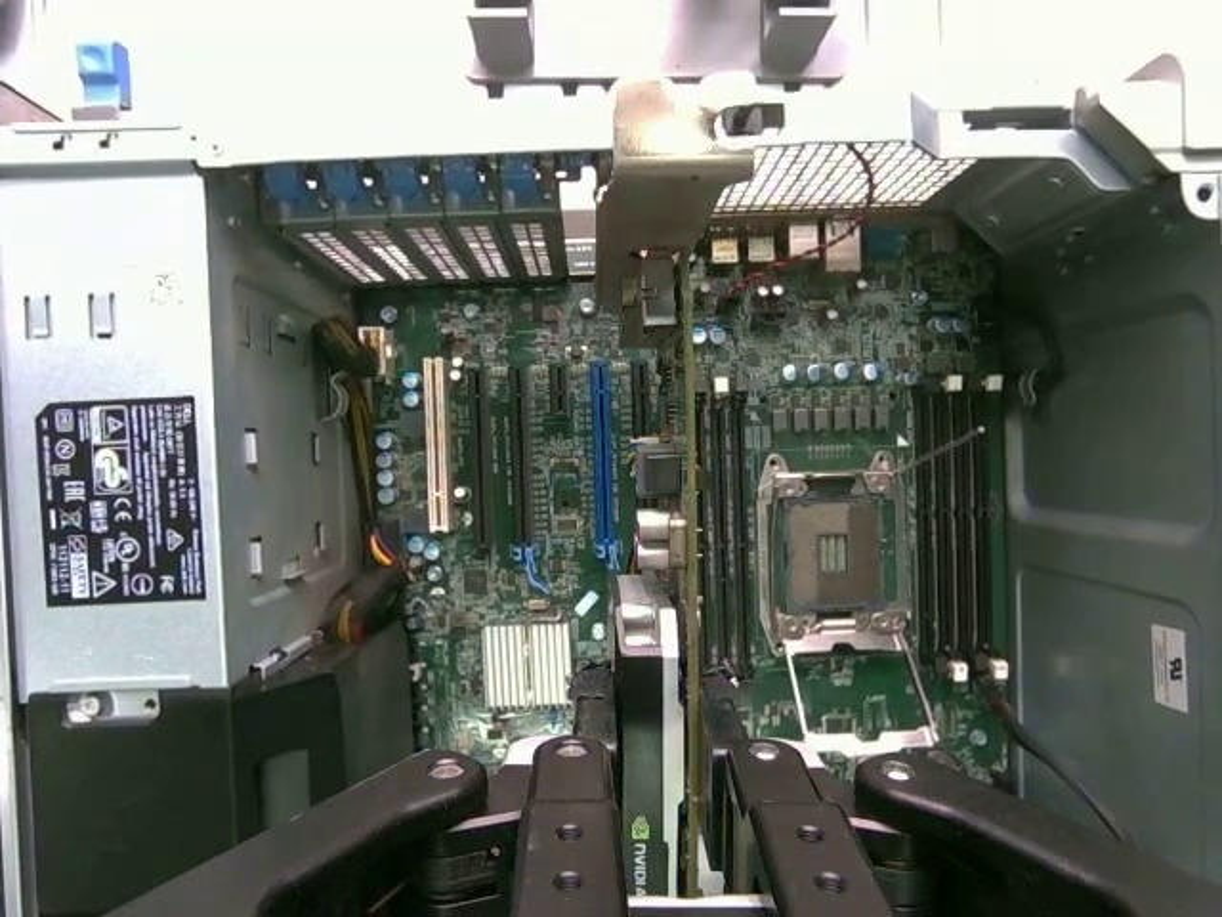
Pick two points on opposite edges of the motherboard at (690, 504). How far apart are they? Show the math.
True span ~ 31.6 cm
Edge pixels: (378, 513), (998, 496)
Span in pixels = sqrt((998 - 378)**2 + (513 - 496)**2) = 620 px
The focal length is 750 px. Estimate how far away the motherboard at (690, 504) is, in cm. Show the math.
Depth = focal length * true span / span in pixels = 750 * 31.6 / 620 = 38.2 cm
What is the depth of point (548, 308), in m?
0.379
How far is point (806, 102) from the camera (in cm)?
23.3
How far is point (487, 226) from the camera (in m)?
0.287
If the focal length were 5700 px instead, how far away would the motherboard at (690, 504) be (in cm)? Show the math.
Depth = focal length * true span / span in pixels = 5700 * 31.6 / 620 = 290.5 cm
